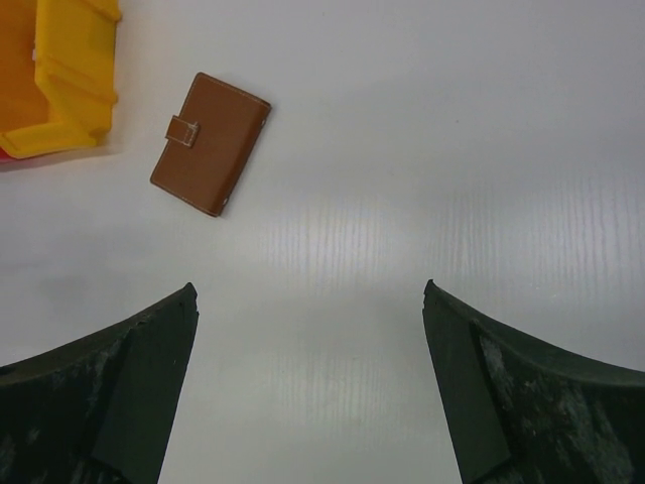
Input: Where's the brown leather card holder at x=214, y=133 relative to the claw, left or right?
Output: left
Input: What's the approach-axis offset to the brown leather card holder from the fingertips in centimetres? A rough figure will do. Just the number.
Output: 20
